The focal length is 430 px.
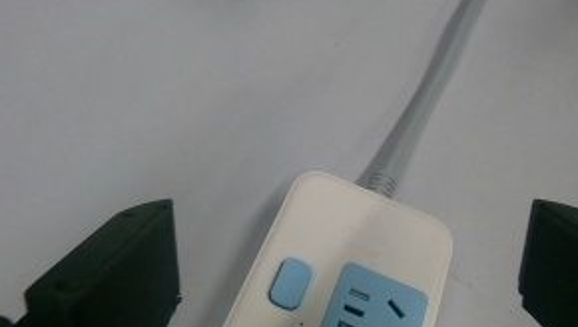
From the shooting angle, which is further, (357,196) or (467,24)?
(467,24)

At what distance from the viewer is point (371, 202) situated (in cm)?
18.1

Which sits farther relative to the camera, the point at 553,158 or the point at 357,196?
the point at 553,158

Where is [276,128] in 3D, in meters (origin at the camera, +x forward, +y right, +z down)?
(0.230, -0.006, -0.018)

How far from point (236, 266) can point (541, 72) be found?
220mm

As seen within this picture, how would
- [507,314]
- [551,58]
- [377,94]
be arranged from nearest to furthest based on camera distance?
[507,314] → [377,94] → [551,58]

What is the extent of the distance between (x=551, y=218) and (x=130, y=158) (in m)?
0.185

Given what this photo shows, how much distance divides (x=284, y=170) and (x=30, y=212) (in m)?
0.117

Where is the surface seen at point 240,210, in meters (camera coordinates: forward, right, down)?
(0.206, -0.023, 0.022)

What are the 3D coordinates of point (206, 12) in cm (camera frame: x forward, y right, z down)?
(26.7, -4.9, -8.9)

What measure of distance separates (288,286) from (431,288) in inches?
2.21

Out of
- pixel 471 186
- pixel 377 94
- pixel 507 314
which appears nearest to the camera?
pixel 507 314

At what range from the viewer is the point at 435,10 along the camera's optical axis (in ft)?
0.934

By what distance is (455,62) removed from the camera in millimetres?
263

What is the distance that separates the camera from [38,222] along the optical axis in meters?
0.197

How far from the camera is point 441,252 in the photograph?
0.171m

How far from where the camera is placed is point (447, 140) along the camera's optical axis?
9.23 inches

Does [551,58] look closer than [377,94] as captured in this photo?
No

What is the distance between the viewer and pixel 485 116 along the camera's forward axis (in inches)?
9.64

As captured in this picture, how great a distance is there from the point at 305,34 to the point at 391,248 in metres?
0.148

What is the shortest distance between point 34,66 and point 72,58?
0.019 meters

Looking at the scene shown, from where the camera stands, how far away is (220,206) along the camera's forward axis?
206mm

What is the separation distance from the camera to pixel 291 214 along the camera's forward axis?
6.90 inches
